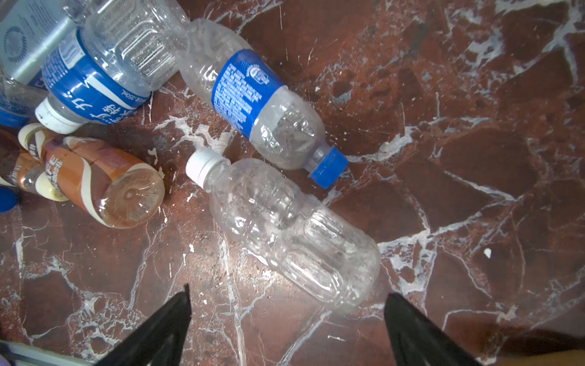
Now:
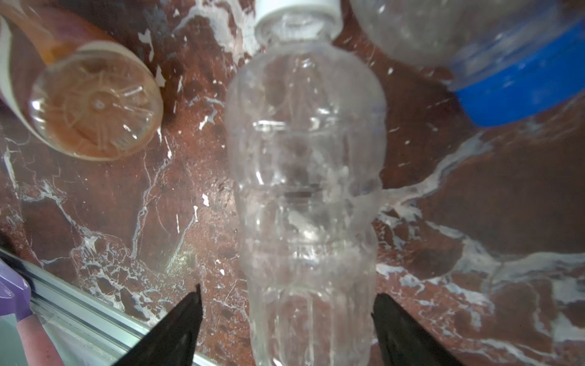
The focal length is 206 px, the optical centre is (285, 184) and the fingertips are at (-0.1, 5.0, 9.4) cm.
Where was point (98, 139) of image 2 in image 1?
[127, 215]
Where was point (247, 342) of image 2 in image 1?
[227, 360]
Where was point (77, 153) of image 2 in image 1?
[115, 225]
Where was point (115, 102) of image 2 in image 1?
[137, 192]
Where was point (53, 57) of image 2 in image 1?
[115, 177]
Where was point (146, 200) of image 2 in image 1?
[145, 256]
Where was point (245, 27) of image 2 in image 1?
[213, 145]
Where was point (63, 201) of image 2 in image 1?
[69, 271]
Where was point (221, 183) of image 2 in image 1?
[202, 234]
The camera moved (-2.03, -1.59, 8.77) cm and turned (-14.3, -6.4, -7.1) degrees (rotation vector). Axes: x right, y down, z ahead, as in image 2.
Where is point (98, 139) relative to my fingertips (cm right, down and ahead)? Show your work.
In image 1: (127, 215)
Lens distortion: small
With the camera's turn undone = (127, 215) rotated by (14.3, 6.4, 7.1) degrees = (161, 146)
Disparity in x = 161 − 98 = 63 px
Pixels from centre = 161 − 285 = -124 px
Depth = (focal length × move right − pixels from centre × move ahead) ÷ disparity = (206 × (-2.03) − (-124) × 8.77) ÷ 63 = (-418.18 − (-1087.48)) ÷ 63 = 669.3 ÷ 63 = 10.6 cm
Right of the camera = (x − centre x) × depth ÷ focal length = (98 − 285) × 10.6 ÷ 206 = -9.6 cm
Down from the camera = (y − centre y) × depth ÷ focal length = (139 − 184) × 10.6 ÷ 206 = -2.3 cm
Offset = (right, down, depth) − fingertips = (-9.6, -2.3, 10.6) − (-0.1, 5.0, 9.4) = (-9.5, -7.3, 1.2) cm
Between the fingers? no
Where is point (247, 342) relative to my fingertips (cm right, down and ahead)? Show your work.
In image 1: (227, 360)
Lens distortion: small
With the camera's turn undone = (227, 360) rotated by (14.3, 6.4, 7.1) degrees = (243, 277)
Disparity in y = 277 − 342 = -65 px
Pixels from centre = 277 − 184 = 93 px
Depth = (focal length × move down − pixels from centre × move ahead) ÷ disparity = (206 × (-1.59) − 93 × 8.77) ÷ (-65) = (-327.54 − 815.61) ÷ (-65) = -1143.15 ÷ (-65) = 17.6 cm
Right of the camera ≈ -3.2 cm
Down from the camera ≈ 12.6 cm
Offset = (right, down, depth) − fingertips = (-3.2, 12.6, 17.6) − (-0.1, 5.0, 9.4) = (-3.1, 7.6, 8.2) cm
Between the fingers? no
